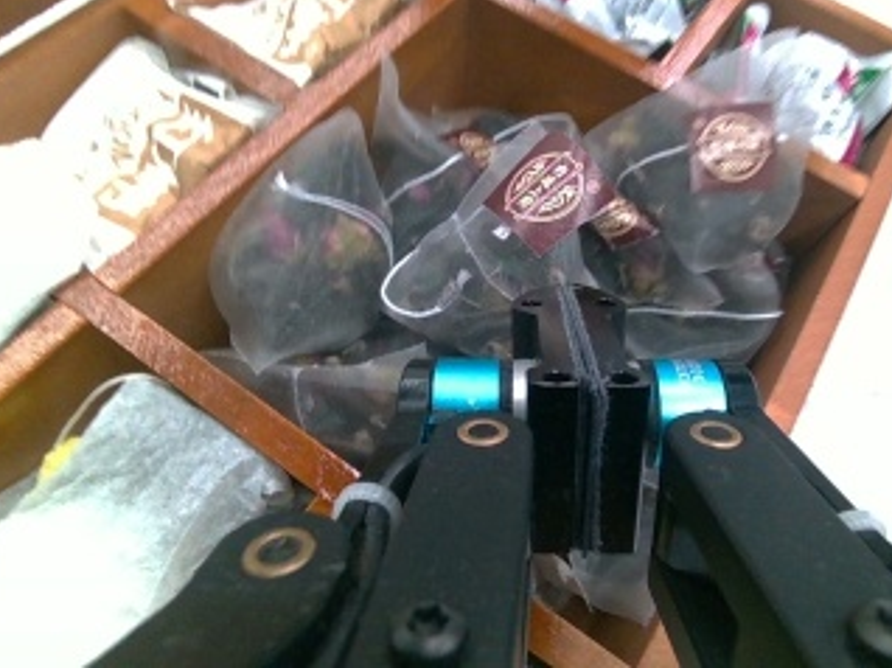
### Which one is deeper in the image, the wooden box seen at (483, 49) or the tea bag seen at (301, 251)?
The wooden box.

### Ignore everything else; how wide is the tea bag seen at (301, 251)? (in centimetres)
About 4.0 cm across.

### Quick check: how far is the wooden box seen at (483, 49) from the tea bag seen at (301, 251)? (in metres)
The distance is about 0.088 m.

